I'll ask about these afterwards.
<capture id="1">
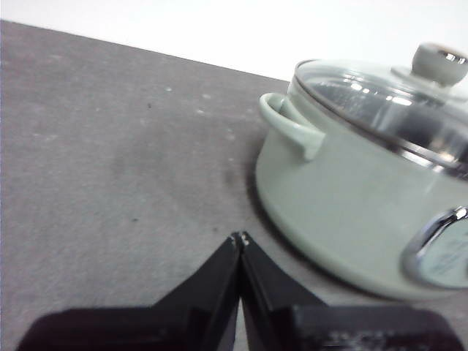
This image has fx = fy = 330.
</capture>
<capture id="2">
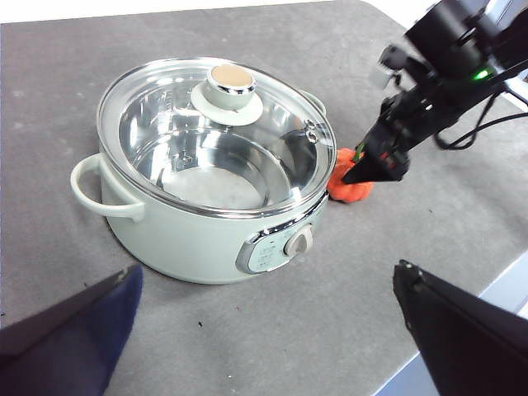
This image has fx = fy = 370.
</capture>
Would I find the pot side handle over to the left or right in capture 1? right
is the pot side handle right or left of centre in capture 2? left
